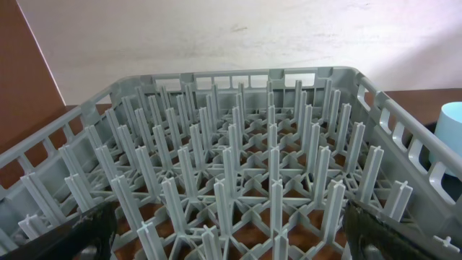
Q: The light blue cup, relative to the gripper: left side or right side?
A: Right.
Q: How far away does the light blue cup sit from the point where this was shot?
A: 0.303 m.
